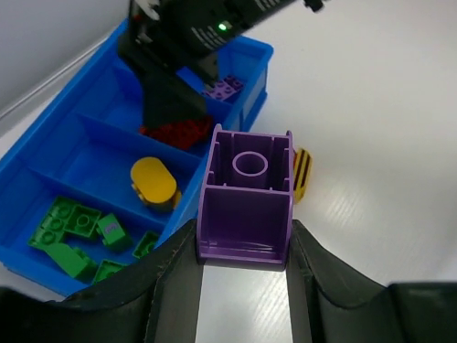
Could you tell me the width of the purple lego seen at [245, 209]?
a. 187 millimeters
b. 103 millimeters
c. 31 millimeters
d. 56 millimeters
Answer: c.
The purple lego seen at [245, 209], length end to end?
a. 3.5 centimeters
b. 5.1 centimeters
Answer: b.
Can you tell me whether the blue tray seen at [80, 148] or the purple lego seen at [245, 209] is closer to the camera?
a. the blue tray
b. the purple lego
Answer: b.
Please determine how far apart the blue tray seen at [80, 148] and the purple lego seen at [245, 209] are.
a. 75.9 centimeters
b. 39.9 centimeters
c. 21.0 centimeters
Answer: b.
